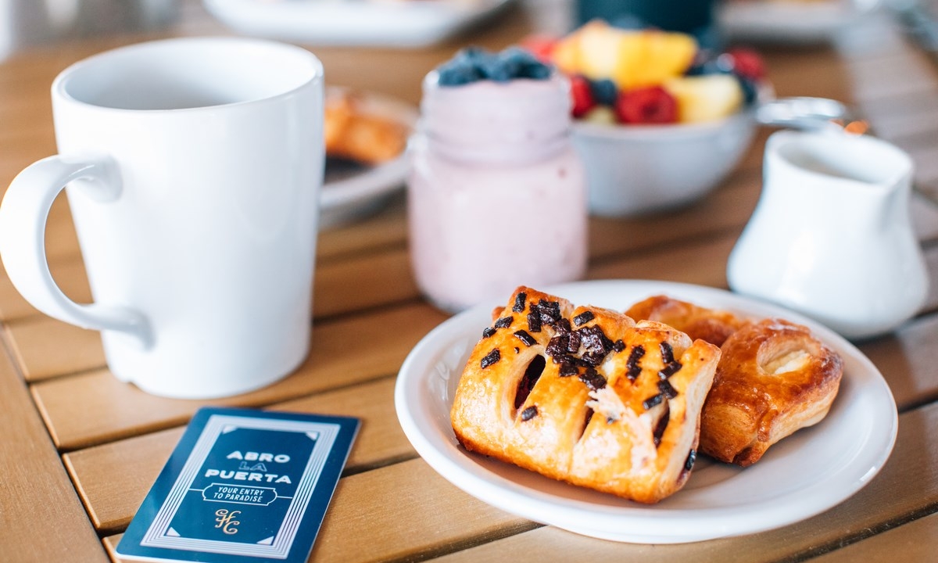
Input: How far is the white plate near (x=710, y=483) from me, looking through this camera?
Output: 457 millimeters
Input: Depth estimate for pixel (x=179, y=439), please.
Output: 497 millimeters
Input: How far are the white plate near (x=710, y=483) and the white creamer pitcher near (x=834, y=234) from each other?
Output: 136 millimeters
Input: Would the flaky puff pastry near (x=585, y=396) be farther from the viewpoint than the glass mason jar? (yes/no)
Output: no
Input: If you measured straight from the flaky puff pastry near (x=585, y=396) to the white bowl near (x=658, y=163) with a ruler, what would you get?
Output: 220 millimeters
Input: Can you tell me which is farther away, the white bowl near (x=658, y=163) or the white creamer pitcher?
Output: the white bowl
